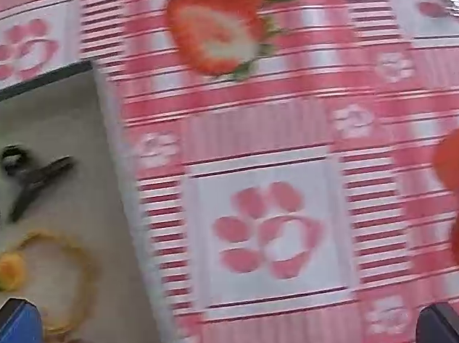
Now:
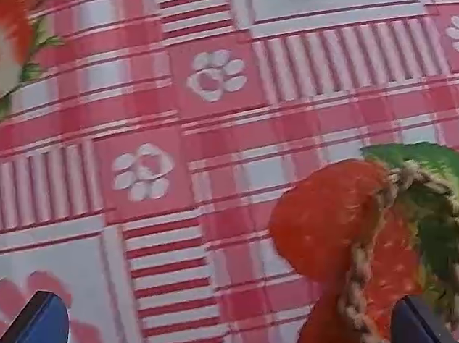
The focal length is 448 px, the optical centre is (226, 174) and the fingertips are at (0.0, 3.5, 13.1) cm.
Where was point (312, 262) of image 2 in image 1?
[457, 184]
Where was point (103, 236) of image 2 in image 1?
[327, 160]
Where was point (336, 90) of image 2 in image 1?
out of view
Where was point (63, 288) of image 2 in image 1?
[296, 194]
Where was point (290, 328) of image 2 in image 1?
[445, 225]
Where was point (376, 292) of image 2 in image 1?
out of view
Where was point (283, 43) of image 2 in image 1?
[431, 52]
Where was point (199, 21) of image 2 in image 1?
[380, 32]
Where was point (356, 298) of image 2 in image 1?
out of view
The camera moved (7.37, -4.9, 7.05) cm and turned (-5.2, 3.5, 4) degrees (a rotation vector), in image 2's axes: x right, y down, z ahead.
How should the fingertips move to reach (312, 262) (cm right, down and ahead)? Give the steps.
In image 1: (457, 184)
Lens distortion: large, but it has little effect on this depth
With the camera's turn undone = (457, 184) rotated by (5.2, -3.5, -4) degrees = (423, 129)
Parallax in y = 129 - 262 = -133 px
Pixels from centre = 129 - 174 = -45 px
Depth = (focal length * move down - pixels from centre * move ahead) / parallax = (448 * (-4.9) - (-45) * 7.05) / (-133) = (-2195.2 - (-317.25)) / (-133) = -1877.95 / (-133) = 14.1 cm
Right of the camera = (x - centre x) * depth / focal length = (312 - 226) * 14.1 / 448 = 2.7 cm
Down from the camera = (y - centre y) * depth / focal length = (262 - 174) * 14.1 / 448 = 2.8 cm
From the fingertips = (right, down, depth) - fingertips = (2.7, 2.8, 14.1) - (0.0, 3.5, 13.1) = (2.7, -0.7, 1.0) cm
Between the fingers? maybe
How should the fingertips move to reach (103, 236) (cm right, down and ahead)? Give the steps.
In image 1: (327, 160)
Lens distortion: small
With the camera's turn undone = (327, 160) rotated by (5.2, -3.5, -4) degrees = (297, 113)
Parallax in x = 297 - 103 = 194 px
Pixels from centre = 297 - 226 = 71 px
Depth = (focal length * move right - pixels from centre * move ahead) / parallax = (448 * 7.37 - 71 * 7.05) / 194 = (3301.76 - 500.55) / 194 = 2801.21 / 194 = 14.4 cm
Right of the camera ≈ -4.1 cm
Down from the camera ≈ 2.1 cm
From the fingertips = (right, down, depth) - fingertips = (-4.1, 2.1, 14.4) - (0.0, 3.5, 13.1) = (-4.1, -1.4, 1.3) cm
Between the fingers? no
